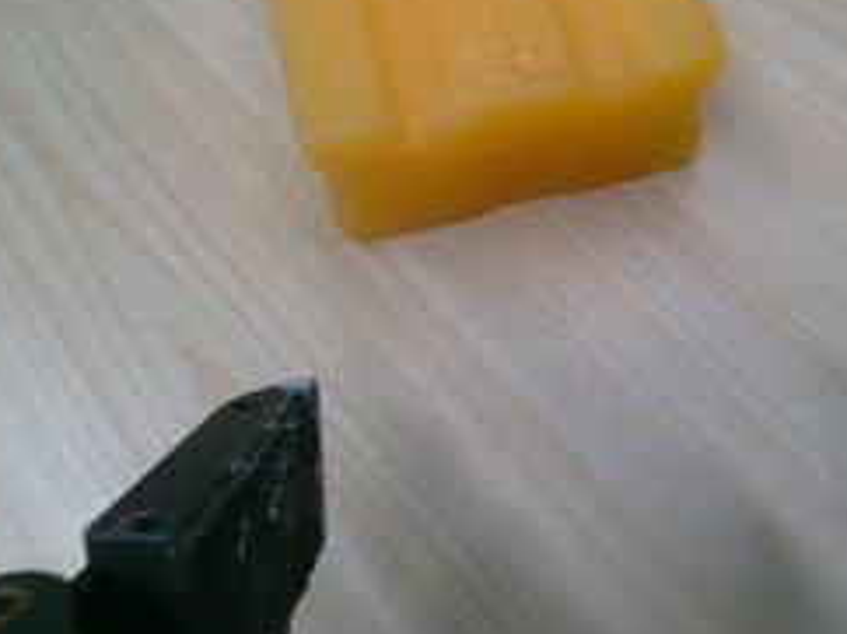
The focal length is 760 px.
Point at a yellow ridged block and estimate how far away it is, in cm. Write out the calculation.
Position in the image: (502, 68)
Opposite edges: (288, 92), (701, 92)
Apparent size = 701 - 288 = 413 px
Real size ~ 6.8 cm
Distance from the camera = focal length * real size / apparent size = 760 * 6.8 / 413 = 12.5 cm
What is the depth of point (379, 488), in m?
0.128
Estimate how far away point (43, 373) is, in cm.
13.8
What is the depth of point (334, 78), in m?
0.122
